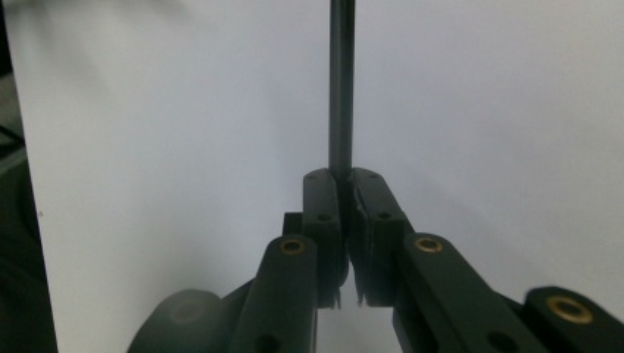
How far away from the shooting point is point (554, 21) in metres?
0.198

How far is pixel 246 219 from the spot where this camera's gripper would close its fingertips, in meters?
0.071

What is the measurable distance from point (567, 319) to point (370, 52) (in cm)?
19.0

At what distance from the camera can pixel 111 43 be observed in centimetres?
25.7

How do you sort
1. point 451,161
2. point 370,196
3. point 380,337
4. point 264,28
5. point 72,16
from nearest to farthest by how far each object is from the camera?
point 370,196 → point 380,337 → point 451,161 → point 264,28 → point 72,16

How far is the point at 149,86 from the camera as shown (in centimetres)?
22.6

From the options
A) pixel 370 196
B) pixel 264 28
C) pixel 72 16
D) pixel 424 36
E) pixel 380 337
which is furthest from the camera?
pixel 72 16

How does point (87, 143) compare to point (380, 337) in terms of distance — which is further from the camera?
point (87, 143)

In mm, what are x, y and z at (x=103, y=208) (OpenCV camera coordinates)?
(-121, 19, 185)

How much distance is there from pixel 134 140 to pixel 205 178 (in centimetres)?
6.3

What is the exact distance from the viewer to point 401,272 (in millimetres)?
70

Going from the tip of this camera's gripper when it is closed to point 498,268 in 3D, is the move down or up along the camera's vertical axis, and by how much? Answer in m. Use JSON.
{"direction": "down", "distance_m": 0.034}

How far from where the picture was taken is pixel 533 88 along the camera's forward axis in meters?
0.178

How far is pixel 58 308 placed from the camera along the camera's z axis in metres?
0.162

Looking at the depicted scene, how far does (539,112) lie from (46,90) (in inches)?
13.24

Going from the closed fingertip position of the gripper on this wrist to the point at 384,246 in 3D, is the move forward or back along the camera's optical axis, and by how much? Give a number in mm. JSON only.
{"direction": "back", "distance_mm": 40}

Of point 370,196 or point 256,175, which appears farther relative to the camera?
point 256,175

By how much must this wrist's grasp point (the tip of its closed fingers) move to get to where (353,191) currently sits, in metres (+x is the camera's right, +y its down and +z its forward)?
(0.002, -0.002, -0.027)

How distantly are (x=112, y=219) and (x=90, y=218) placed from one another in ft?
0.050

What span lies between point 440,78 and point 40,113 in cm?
28.0

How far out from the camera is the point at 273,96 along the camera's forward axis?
0.204 meters

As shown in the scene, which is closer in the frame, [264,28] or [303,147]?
[303,147]

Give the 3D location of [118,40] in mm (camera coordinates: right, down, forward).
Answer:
(-157, -110, 258)

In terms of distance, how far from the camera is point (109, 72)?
24.1 cm

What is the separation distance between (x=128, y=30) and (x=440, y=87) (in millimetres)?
248

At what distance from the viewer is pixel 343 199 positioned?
0.289 ft

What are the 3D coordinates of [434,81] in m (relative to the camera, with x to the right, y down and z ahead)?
(0.073, -0.056, 0.190)
